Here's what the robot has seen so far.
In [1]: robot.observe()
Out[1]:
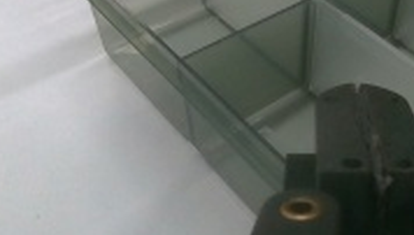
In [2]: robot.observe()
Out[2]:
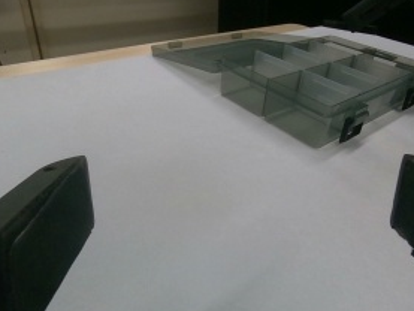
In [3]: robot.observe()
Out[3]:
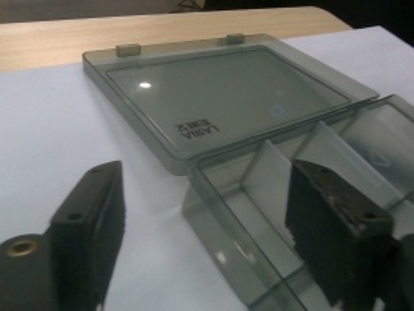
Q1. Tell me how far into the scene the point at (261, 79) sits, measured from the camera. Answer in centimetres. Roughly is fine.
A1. 30cm

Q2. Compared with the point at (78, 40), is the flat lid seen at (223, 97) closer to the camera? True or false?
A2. true

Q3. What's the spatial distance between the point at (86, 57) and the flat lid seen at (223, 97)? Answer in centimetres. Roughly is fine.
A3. 11cm

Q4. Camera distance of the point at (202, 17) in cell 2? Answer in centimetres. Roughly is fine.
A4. 184cm

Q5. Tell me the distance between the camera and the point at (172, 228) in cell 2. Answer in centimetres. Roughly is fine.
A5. 19cm

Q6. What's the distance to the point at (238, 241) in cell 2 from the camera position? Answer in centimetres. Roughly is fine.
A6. 19cm

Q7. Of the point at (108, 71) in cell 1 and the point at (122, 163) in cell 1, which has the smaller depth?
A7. the point at (122, 163) in cell 1

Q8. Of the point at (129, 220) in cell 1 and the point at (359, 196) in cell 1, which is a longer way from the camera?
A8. the point at (129, 220) in cell 1

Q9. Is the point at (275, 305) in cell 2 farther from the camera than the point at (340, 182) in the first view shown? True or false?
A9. true

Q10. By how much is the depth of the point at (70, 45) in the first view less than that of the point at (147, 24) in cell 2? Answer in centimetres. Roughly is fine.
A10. 142cm

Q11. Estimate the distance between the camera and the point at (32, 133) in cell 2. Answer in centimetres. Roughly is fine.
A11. 26cm

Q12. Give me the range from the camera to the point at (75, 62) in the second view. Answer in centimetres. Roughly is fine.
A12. 45cm

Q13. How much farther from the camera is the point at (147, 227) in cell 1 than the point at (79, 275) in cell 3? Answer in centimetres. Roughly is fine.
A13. 8cm

